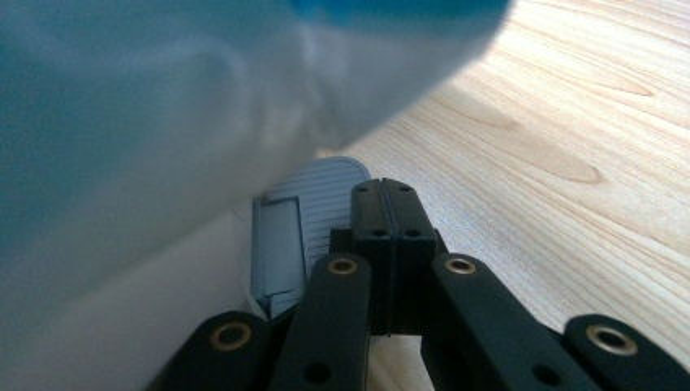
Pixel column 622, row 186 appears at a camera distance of 135 mm.
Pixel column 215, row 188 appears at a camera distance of 143 mm.
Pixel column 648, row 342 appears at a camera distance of 53 mm.
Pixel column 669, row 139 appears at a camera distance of 147 mm.
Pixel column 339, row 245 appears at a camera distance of 86 mm.
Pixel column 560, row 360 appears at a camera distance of 48 mm.
